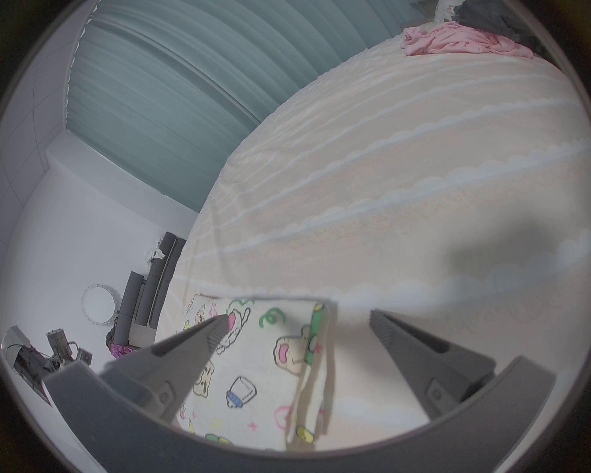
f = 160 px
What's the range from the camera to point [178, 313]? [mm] 360 millimeters.
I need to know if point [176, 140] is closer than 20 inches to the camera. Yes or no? No.
